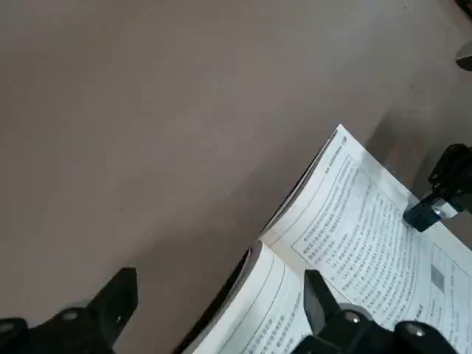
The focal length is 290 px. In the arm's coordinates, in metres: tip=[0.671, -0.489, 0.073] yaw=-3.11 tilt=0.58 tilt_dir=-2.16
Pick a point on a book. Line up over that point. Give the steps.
Book: pixel (340, 226)
Spot straight below the gripper: (194, 275)
Offset right in the picture ≈ 0.126 m
Offset up in the picture ≈ 0.041 m
Picture right, in the arm's axes = (cos(yaw), sin(yaw)) = (cos(-3.11), sin(-3.11)) = (-1.000, -0.032)
Picture up, in the arm's axes = (-sin(yaw), cos(yaw)) = (0.032, -1.000)
Move = offset right × picture right + offset up × picture up = 0.126 × (-1.000, -0.032) + 0.041 × (0.032, -1.000) = (-0.125, -0.045) m
Target = tip + move = (0.671, -0.489) + (-0.125, -0.045) = (0.546, -0.534) m
Length of the move = √((-0.125)² + (-0.045)²) = 0.133 m
Lined up before the move (within 0.02 m)? 0.133 ≥ 0.02, so no
